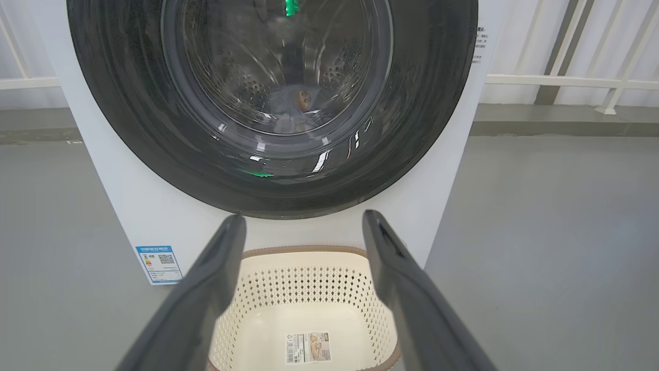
Which one is closer up, the spot at (x=71, y=45) or the spot at (x=622, y=154)? The spot at (x=71, y=45)
Quick one: depth of the spot at (x=419, y=136)? Give it in metres. About 0.408 m
Kindly provide the distance between the spot at (x=622, y=154) and the spot at (x=522, y=219). Give it in metres. About 0.794 m
Who is nearer to the camera, the spot at (x=164, y=37) or the spot at (x=553, y=97)? The spot at (x=164, y=37)
The spot at (x=522, y=219) is how far from the camera? Give it in metres. About 0.828 m
How far back from the lens is the spot at (x=427, y=123)? Give it in metres. About 0.398 m
How distant is the spot at (x=427, y=123) from the spot at (x=419, y=136)? Give it in metres. About 0.020 m
I need the actual distance from the spot at (x=71, y=45) to the spot at (x=164, y=37), not the on-screen one. Give it in metres. About 0.110 m
